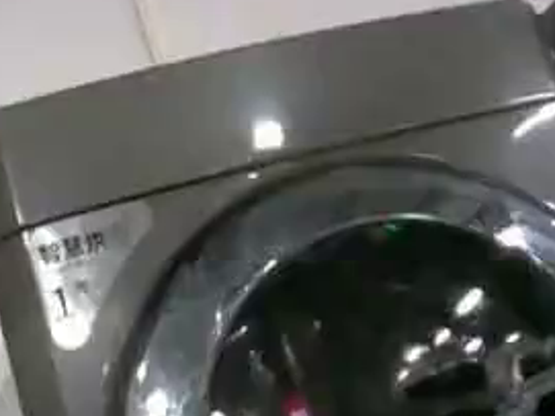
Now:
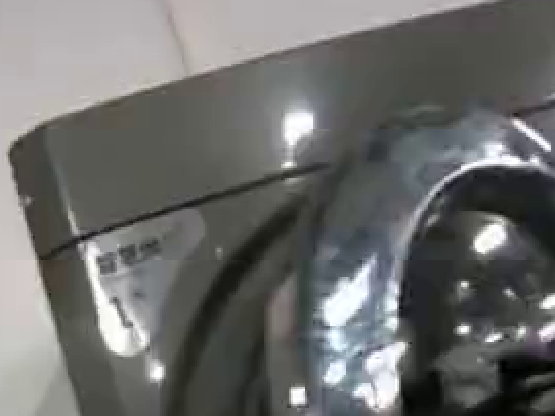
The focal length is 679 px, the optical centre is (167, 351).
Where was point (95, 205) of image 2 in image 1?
[44, 197]
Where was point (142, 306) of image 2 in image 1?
[85, 298]
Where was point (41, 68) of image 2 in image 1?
[7, 61]
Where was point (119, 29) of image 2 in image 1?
[87, 25]
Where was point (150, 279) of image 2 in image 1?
[94, 271]
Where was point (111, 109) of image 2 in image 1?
[62, 100]
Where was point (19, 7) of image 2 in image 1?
out of view
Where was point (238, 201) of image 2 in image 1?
[186, 197]
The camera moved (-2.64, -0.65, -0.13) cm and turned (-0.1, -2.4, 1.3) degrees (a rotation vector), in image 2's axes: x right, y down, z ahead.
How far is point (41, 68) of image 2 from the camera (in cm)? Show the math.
In image 1: (7, 61)
Lens distortion: small
Without the rotation = (7, 61) rotated by (0.1, 2.4, -1.3) degrees = (30, 66)
Disparity in x = 30 - 41 = -11 px
Pixels from centre = 30 - 167 = -137 px
Depth = (focal length * move right - pixels from centre * move ahead) / disparity = (679 * (-2.64) - (-137) * (-0.13)) / (-11) = (-1792.56 - 17.81) / (-11) = -1810.37 / (-11) = 164.6 cm
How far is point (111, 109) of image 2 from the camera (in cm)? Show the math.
In image 1: (62, 100)
Lens distortion: small
Without the rotation = (62, 100) rotated by (0.1, 2.4, -1.3) degrees = (85, 102)
Disparity in x = 85 - 111 = -26 px
Pixels from centre = 85 - 167 = -82 px
Depth = (focal length * move right - pixels from centre * move ahead) / disparity = (679 * (-2.64) - (-82) * (-0.13)) / (-26) = (-1792.56 - 10.66) / (-26) = -1803.22 / (-26) = 69.4 cm
